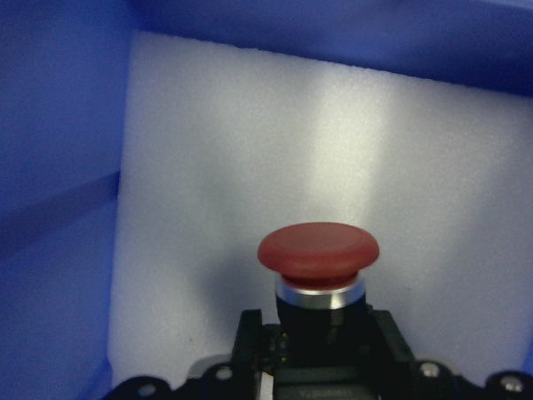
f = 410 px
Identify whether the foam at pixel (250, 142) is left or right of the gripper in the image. left
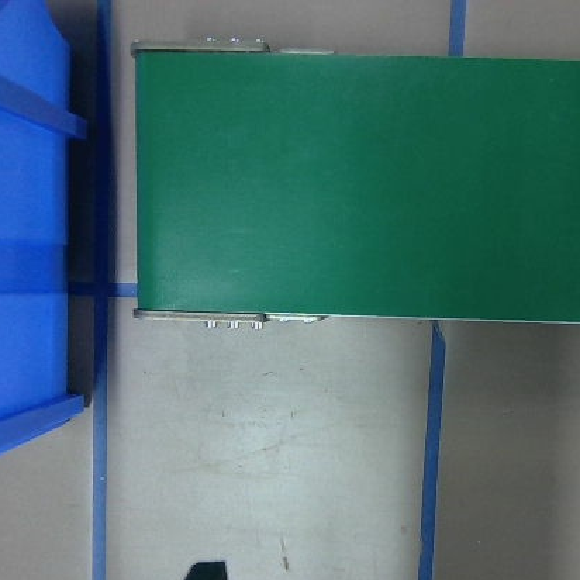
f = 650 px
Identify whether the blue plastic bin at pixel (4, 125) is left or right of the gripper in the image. left
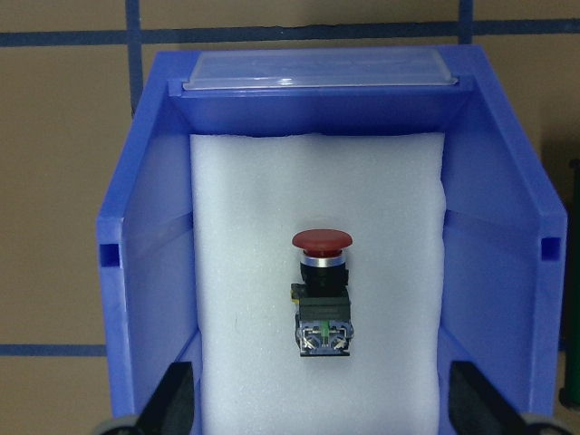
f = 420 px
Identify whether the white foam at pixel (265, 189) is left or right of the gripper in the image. left
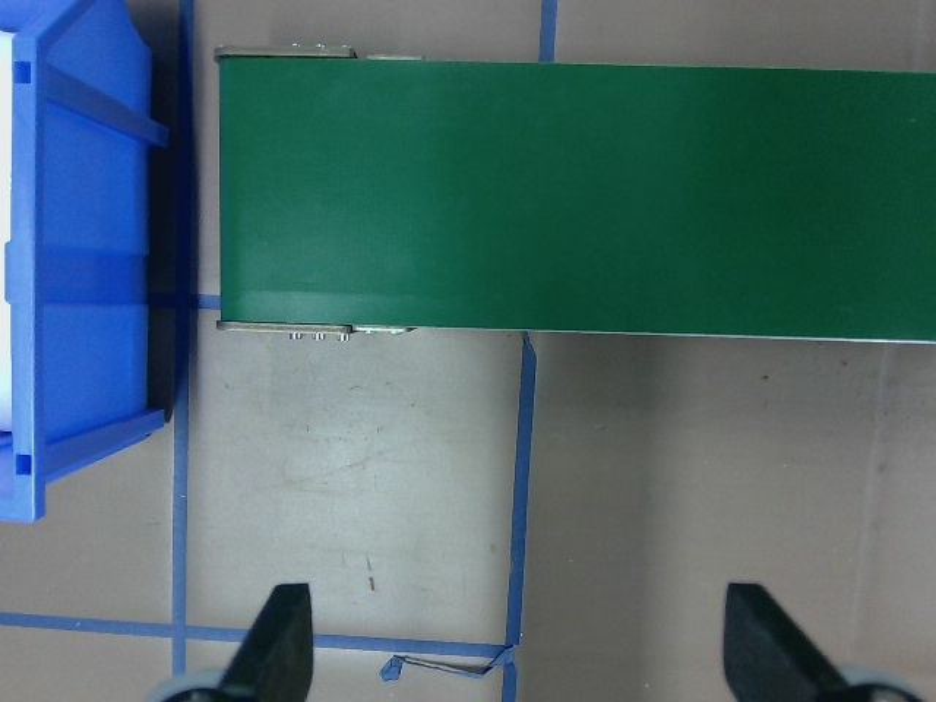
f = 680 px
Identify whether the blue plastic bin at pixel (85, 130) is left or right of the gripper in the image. left
